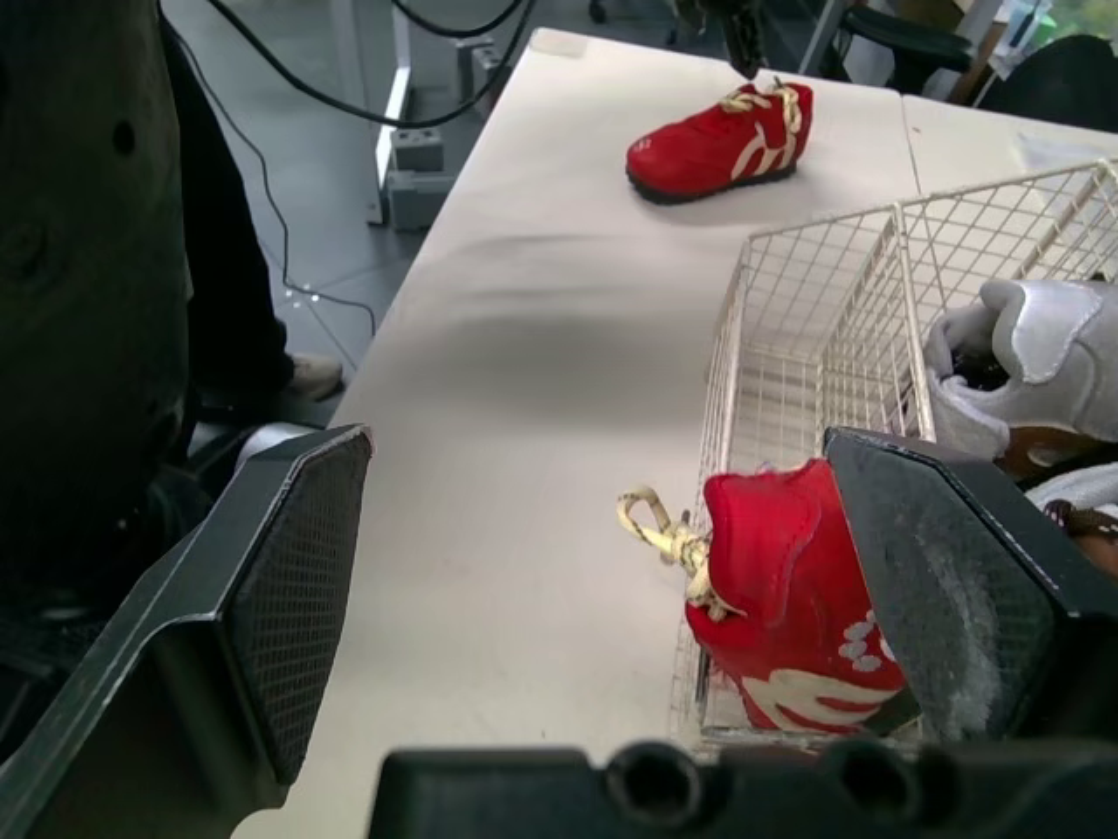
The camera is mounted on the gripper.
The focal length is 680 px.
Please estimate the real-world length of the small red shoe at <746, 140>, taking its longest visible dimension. around 153 millimeters
